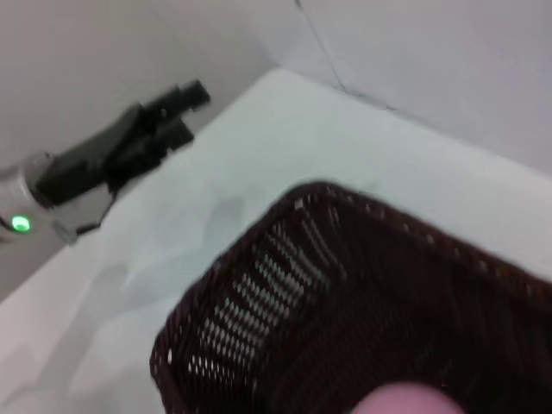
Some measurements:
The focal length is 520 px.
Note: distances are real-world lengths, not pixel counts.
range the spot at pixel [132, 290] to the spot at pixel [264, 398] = 286 mm.
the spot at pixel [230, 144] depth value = 836 mm.
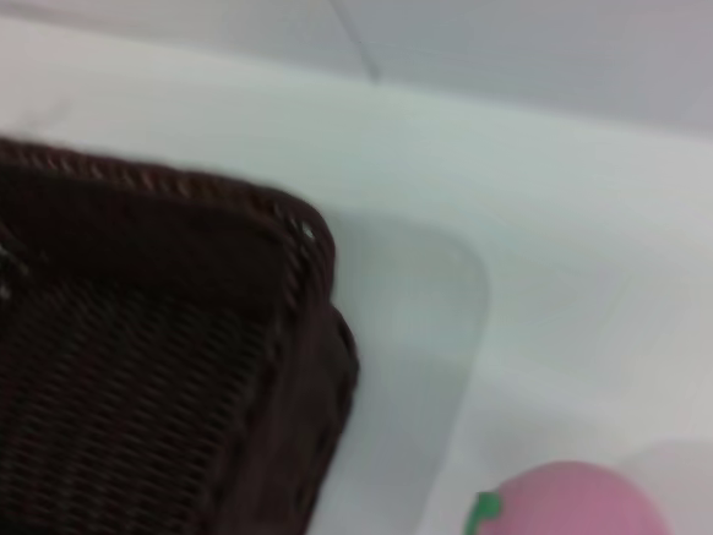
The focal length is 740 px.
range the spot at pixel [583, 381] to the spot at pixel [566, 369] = 10 mm.
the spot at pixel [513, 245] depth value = 399 mm.
